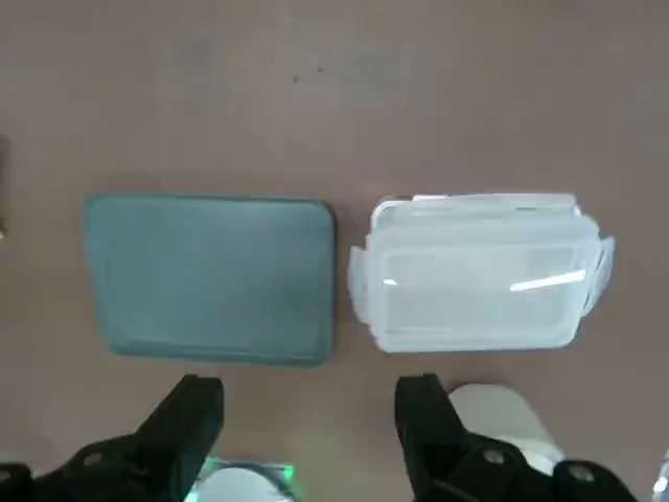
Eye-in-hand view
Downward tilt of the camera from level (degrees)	73°
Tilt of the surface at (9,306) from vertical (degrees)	90°
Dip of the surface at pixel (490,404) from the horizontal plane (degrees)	86°
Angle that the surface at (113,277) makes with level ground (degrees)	1°
